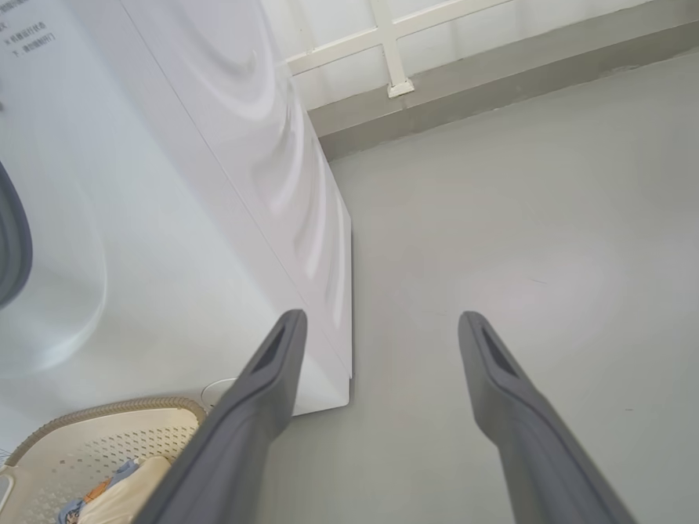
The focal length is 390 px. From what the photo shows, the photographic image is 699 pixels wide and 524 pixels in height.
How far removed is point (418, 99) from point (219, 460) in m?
1.11

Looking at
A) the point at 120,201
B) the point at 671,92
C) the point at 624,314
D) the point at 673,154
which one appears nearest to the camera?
the point at 120,201

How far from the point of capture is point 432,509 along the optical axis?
0.39 meters

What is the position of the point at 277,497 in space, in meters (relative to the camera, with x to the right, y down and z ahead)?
(-0.091, 0.293, 0.461)

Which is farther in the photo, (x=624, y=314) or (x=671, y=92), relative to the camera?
(x=671, y=92)

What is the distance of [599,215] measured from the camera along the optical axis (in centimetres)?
61.9

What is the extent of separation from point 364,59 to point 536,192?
2.302 ft

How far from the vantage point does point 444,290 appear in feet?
2.03

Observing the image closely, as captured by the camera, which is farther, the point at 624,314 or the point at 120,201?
the point at 624,314

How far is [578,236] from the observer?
0.60 meters

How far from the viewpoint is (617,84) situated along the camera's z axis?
905 millimetres

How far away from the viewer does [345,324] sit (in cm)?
57.3

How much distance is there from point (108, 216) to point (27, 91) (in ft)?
0.30

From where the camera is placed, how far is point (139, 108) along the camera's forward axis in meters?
0.26

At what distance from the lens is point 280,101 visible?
556 mm

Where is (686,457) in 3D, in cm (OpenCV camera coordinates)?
(33.5, 19.4, 34.2)

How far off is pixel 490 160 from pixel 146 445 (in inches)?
32.36

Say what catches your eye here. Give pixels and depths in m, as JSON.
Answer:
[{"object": "washing machine", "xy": [184, 181], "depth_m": 0.285}]
